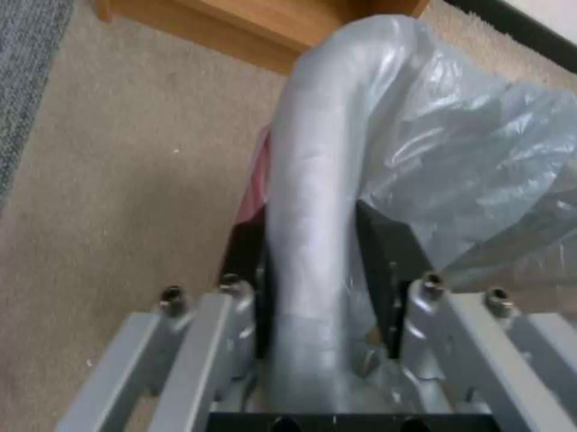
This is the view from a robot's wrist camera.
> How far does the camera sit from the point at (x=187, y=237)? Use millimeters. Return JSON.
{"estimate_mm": 345}
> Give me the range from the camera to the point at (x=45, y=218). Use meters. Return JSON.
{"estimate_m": 0.301}
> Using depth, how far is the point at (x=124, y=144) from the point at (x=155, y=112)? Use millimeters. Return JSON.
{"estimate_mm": 50}
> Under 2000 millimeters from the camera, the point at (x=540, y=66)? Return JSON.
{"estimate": true}
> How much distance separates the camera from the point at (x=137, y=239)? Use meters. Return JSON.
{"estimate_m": 0.325}
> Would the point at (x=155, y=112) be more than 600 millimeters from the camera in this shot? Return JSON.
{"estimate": false}
